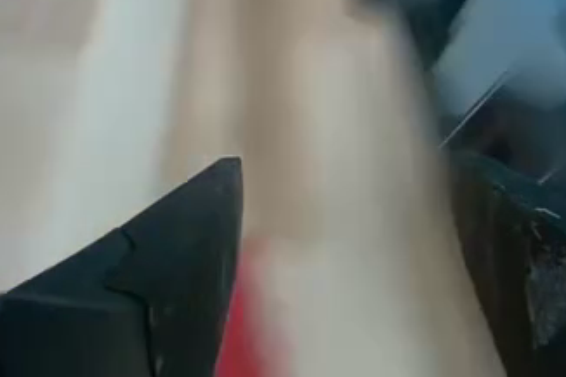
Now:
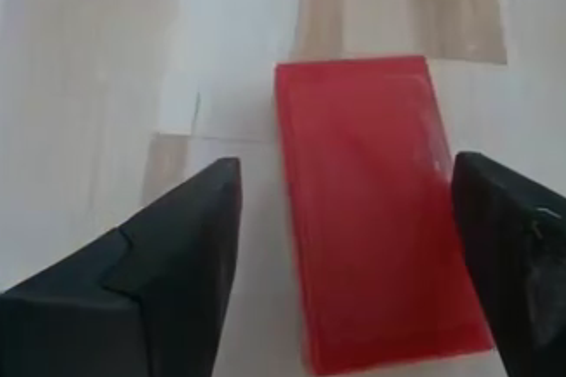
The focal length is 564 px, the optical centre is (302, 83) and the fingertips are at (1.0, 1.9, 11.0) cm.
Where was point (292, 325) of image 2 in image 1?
out of view
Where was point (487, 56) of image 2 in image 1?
[306, 235]
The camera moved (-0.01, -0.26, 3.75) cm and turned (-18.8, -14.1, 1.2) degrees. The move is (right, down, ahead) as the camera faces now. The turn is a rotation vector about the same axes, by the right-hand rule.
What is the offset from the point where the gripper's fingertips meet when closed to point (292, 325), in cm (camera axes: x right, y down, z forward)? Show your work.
Same point in image 1: out of view, so can't triangulate
Depth by eye ≈ 11.5 cm
Right of the camera = (x - centre x) * depth / focal length = (292 - 302) * 11.5 / 564 = -0.2 cm
Down from the camera = (y - centre y) * depth / focal length = (325 - 83) * 11.5 / 564 = 4.9 cm
Offset = (right, down, depth) - fingertips = (-0.2, 4.9, 11.5) - (1.0, 1.9, 11.0) = (-1.2, 3.0, 0.5) cm
Between the fingers? no
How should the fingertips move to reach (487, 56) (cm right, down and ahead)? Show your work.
Same point in image 1: (306, 235)
Lens distortion: small
Corrected for the turn = (306, 235) rotated by (18.8, 14.1, -1.2) degrees = (448, 46)
Disparity in x = 448 - 487 = -39 px
Pixels from centre = 448 - 302 = 146 px
Depth = (focal length * move right - pixels from centre * move ahead) / disparity = (564 * (-0.01) - 146 * 3.75) / (-39) = (-5.64 - 547.5) / (-39) = -553.14 / (-39) = 14.2 cm
Right of the camera = (x - centre x) * depth / focal length = (487 - 302) * 14.2 / 564 = 4.7 cm
Down from the camera = (y - centre y) * depth / focal length = (56 - 83) * 14.2 / 564 = -0.7 cm
Offset = (right, down, depth) - fingertips = (4.7, -0.7, 14.2) - (1.0, 1.9, 11.0) = (3.7, -2.6, 3.2) cm
Between the fingers? no
